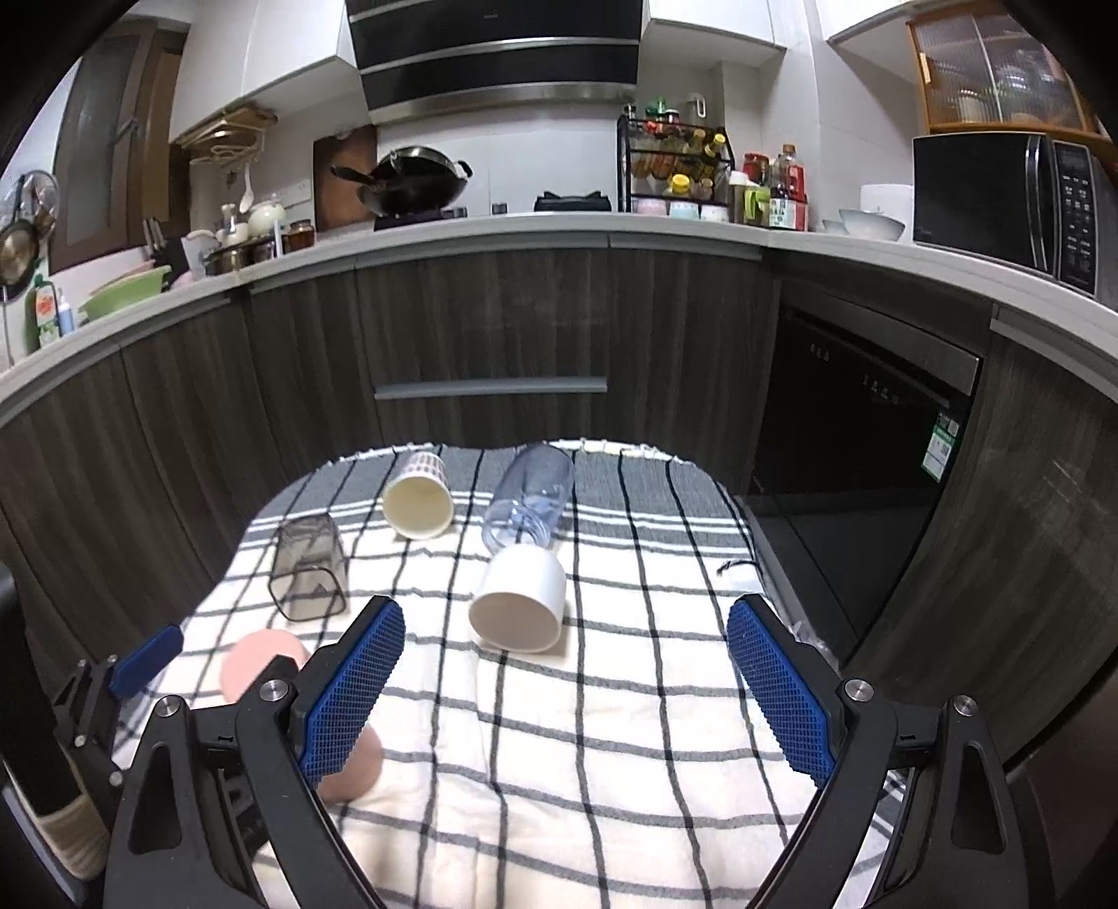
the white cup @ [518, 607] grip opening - 0.062 m
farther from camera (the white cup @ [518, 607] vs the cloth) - The white cup
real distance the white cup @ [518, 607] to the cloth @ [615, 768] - 0.129 m
